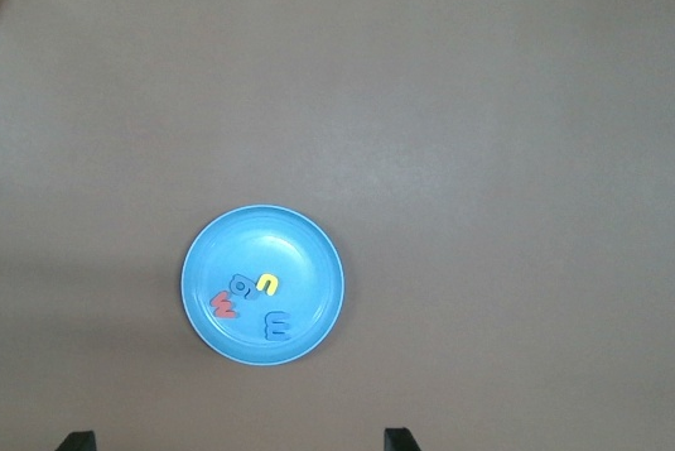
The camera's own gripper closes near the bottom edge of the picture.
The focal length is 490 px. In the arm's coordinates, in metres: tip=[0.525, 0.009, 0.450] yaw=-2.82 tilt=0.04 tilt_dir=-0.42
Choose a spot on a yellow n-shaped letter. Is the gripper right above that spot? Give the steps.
Yellow n-shaped letter: pixel (266, 282)
Where the gripper would land: (272, 274)
Gap right in the image ≈ -0.006 m
Gap up in the image ≈ -0.009 m
Image right, in the arm's axes = (cos(yaw), sin(yaw)) = (cos(-2.82), sin(-2.82)) = (-0.949, -0.316)
Image up, in the arm's axes = (-sin(yaw), cos(yaw)) = (0.316, -0.949)
Move = gap right * image right + gap up * image up = -0.006 * (-0.949, -0.316) + (-0.009) * (0.316, -0.949) = (0.003, 0.010) m
New position = tip + move = (0.525, 0.009) + (0.003, 0.010) = (0.528, 0.019) m
Distance to move = sqrt(0.003^2 + 0.010^2) = 0.010 m
Lined up (within 0.02 m)? 0.010 < 0.02, so yes
